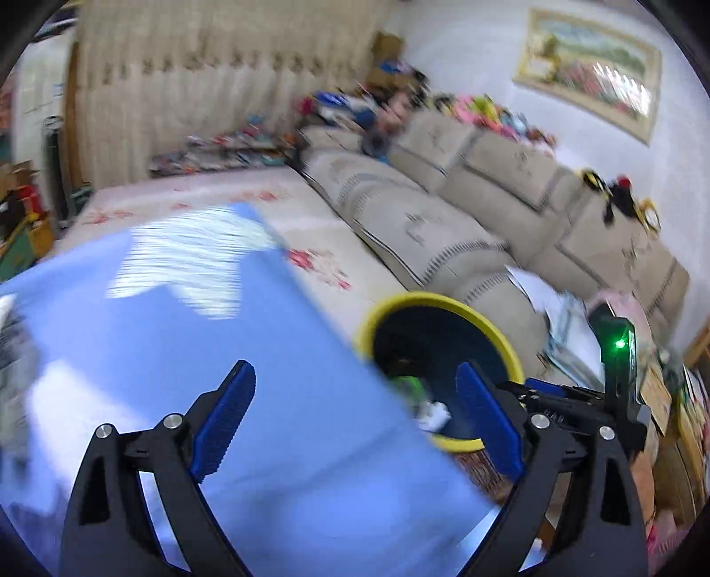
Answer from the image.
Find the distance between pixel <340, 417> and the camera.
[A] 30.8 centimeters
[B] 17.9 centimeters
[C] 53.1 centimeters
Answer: [B] 17.9 centimeters
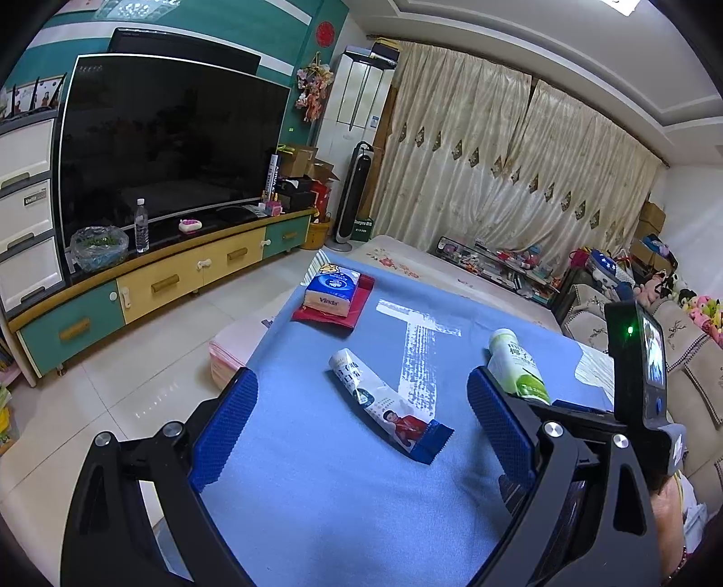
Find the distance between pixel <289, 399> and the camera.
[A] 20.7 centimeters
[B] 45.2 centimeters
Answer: [A] 20.7 centimeters
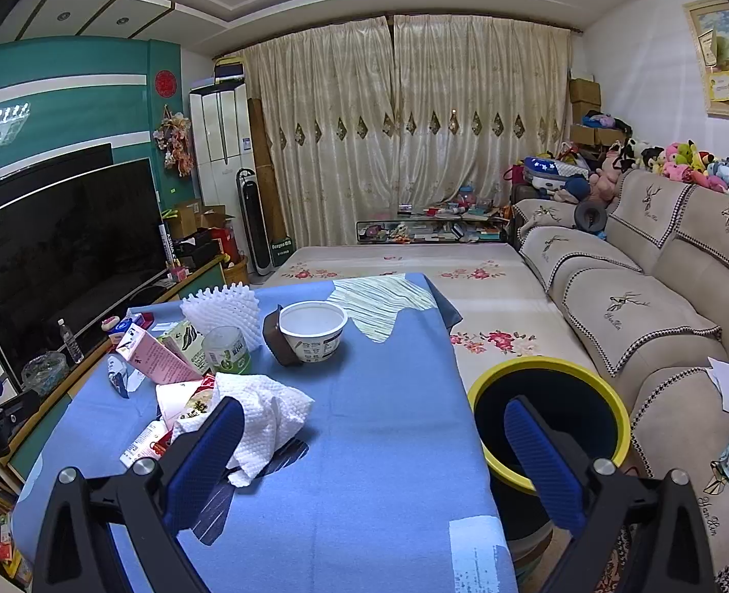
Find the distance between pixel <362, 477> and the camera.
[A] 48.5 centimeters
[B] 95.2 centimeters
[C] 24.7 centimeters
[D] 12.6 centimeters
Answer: [C] 24.7 centimeters
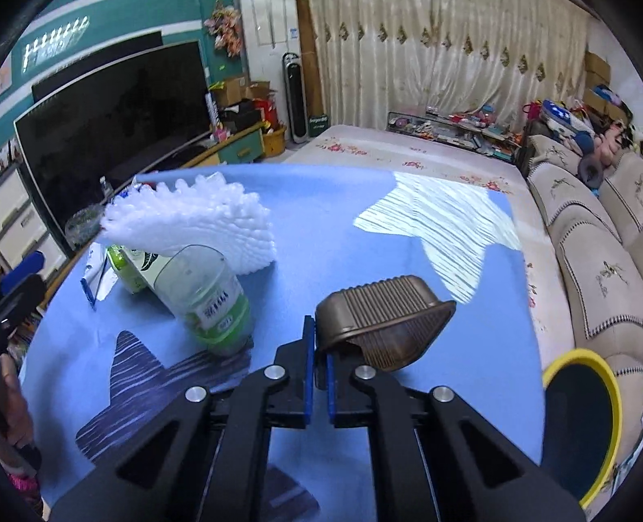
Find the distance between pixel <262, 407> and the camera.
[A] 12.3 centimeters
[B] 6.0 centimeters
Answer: [B] 6.0 centimeters
